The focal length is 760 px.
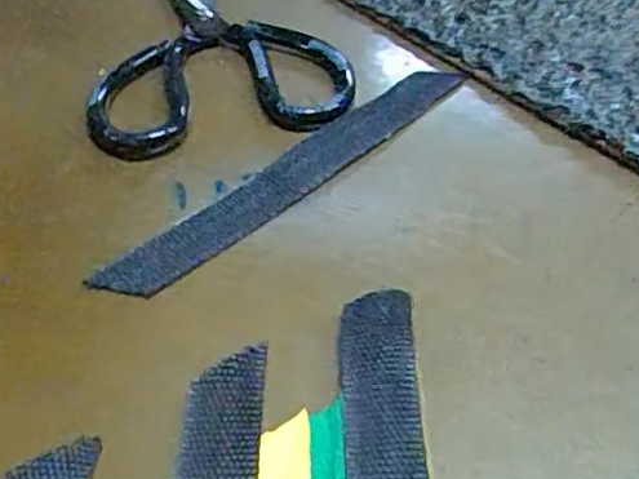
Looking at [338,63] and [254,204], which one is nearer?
[254,204]

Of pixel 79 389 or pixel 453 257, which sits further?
pixel 79 389

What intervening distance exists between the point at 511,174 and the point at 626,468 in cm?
14.2

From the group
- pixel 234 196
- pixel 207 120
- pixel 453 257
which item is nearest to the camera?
pixel 453 257

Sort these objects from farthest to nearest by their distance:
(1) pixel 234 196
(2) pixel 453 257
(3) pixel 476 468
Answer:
(1) pixel 234 196
(2) pixel 453 257
(3) pixel 476 468

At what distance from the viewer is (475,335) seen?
26.9 centimetres

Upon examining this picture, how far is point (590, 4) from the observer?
38.7cm

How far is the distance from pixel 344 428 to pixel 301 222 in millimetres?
101

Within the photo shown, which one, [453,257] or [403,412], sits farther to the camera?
[453,257]

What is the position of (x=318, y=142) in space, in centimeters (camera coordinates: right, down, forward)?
(-0.1, -4.4, 34.6)

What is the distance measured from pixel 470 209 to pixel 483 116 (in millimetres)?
71

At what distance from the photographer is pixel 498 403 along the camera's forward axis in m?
0.250

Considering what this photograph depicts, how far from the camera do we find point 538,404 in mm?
249

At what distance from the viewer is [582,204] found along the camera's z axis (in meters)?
0.315

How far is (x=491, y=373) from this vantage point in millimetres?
258

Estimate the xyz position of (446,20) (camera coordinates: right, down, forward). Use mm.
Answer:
(69, -120, 411)

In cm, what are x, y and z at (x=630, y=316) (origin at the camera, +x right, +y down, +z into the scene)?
(11.2, 2.8, 27.2)

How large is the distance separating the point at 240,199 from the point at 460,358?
0.122 m

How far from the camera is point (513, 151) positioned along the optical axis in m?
0.347

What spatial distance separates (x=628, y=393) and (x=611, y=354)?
15 millimetres

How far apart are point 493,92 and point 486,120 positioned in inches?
0.94

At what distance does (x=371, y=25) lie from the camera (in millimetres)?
438

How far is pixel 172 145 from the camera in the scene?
1.169 ft
